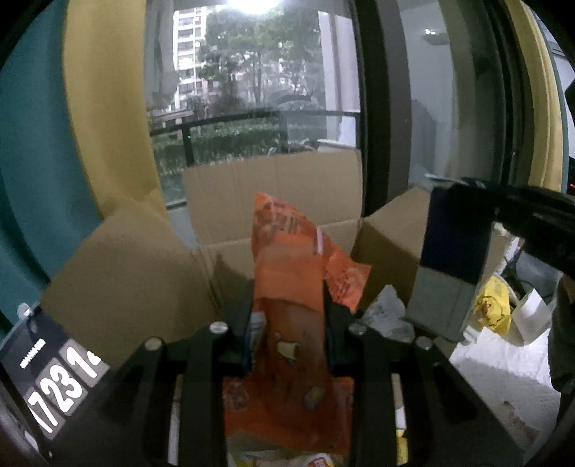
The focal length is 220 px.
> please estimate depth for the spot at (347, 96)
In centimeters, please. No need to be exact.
31
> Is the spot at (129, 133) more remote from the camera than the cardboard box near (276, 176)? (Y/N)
N
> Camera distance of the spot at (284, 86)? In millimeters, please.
276
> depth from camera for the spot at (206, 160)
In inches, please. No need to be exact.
11
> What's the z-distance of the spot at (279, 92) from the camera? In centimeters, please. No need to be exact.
28
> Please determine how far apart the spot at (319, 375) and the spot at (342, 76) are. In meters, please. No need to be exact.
0.39
